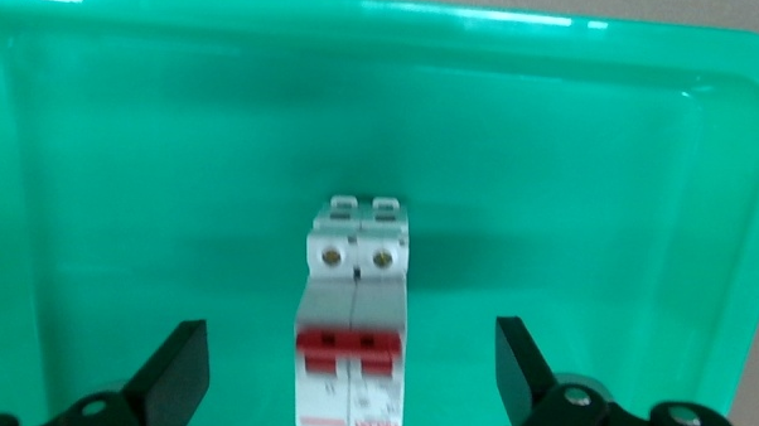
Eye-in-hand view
[request] How much space is there between your fingertips and the breaker at (x=351, y=314)?
[reply] 8 mm.
[request] My hand camera: how far up or down to the green tray at (x=586, y=166) from my aim?
[reply] 48 mm up.
[request] how far do the fingers have to go forward to get to the green tray at (x=586, y=166)
[reply] 41 mm.
[request] How far left/right must the TCP travel to sit in line with the green tray at (x=586, y=166)?
[reply] 95 mm to the right.
